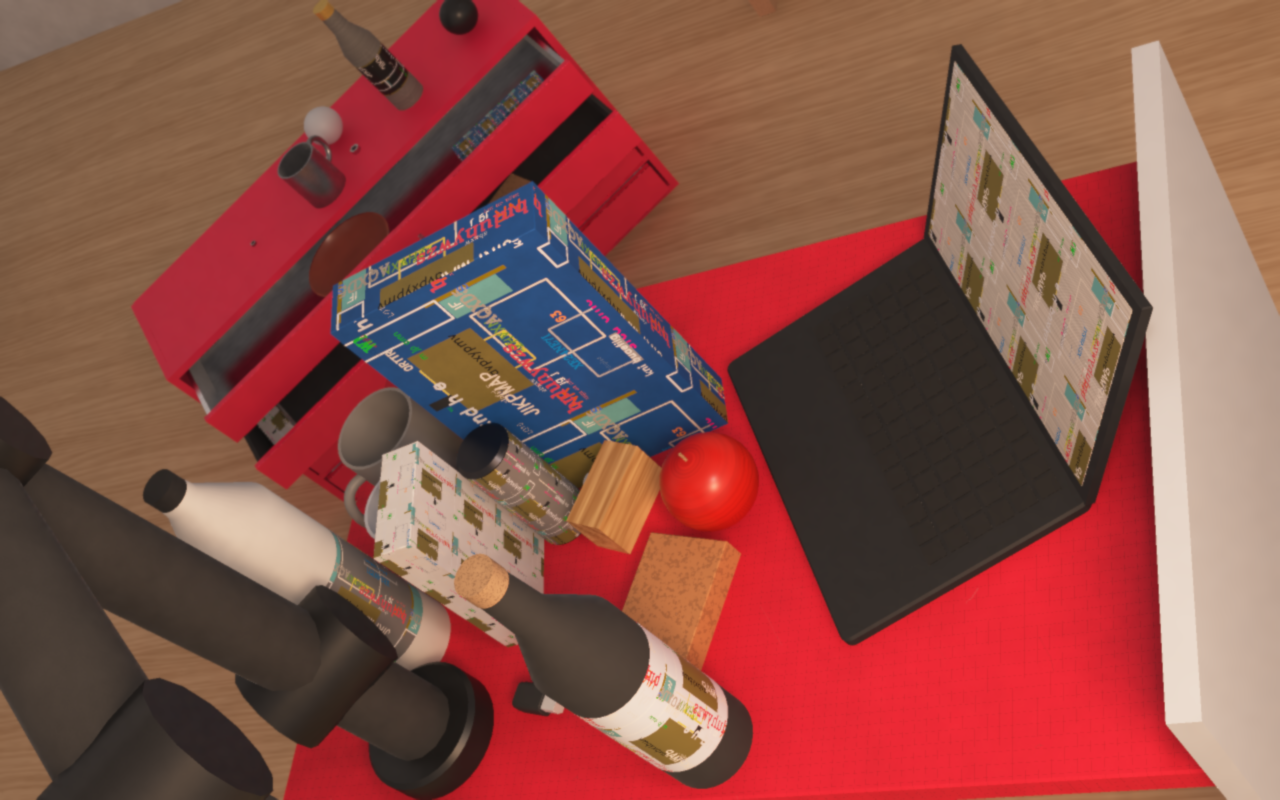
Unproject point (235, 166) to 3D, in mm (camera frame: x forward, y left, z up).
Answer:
(3844, 1001, 578)

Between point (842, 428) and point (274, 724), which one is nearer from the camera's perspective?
point (274, 724)

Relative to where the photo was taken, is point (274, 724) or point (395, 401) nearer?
point (274, 724)

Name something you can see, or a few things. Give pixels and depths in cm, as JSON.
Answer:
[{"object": "laptop", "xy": [950, 379], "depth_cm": 121.4}, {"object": "can", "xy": [519, 481], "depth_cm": 128.6}]

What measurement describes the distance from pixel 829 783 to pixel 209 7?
379.6 centimetres

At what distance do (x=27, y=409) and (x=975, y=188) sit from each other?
10.308 ft

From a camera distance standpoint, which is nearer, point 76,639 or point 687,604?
point 76,639

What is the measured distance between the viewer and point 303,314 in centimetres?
266.7

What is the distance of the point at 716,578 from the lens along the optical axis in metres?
1.23

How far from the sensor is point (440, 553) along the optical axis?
4.026 ft

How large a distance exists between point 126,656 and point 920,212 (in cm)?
193.5

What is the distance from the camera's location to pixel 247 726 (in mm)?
2797

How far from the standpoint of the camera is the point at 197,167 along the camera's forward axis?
394.5cm

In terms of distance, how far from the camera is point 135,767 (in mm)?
747

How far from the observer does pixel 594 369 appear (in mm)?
1259

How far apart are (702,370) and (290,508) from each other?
36.1 centimetres

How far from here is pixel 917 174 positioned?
2608 millimetres

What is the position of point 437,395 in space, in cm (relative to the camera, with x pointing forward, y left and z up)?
(126.7, 16.5, 0.4)
